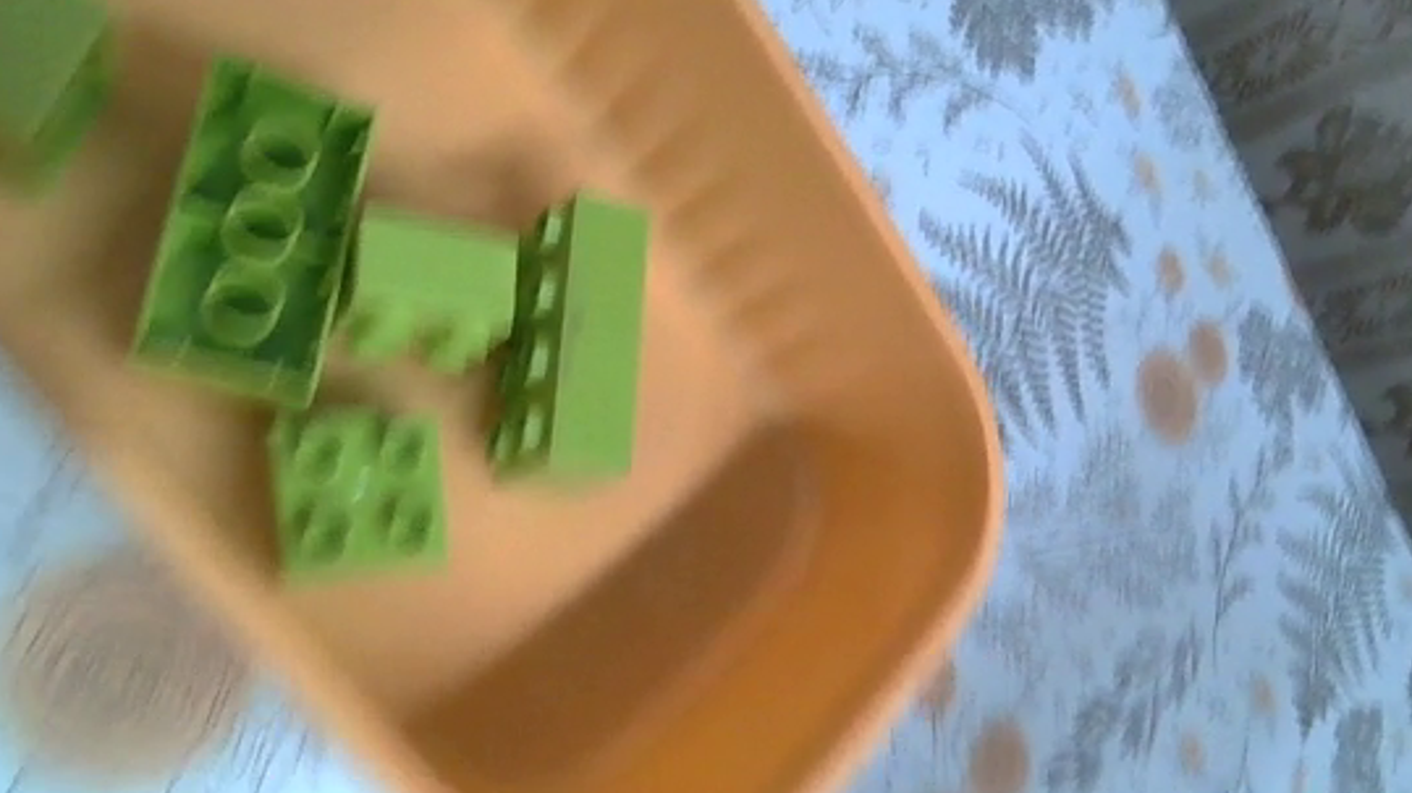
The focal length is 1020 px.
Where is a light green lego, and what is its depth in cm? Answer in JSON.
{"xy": [354, 472], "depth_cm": 20.4}
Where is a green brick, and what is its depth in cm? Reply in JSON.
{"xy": [24, 40], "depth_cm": 17.3}
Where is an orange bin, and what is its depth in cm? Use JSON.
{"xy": [648, 671], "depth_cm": 25.8}
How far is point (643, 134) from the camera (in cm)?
25.9
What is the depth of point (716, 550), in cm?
27.4
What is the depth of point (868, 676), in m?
0.230
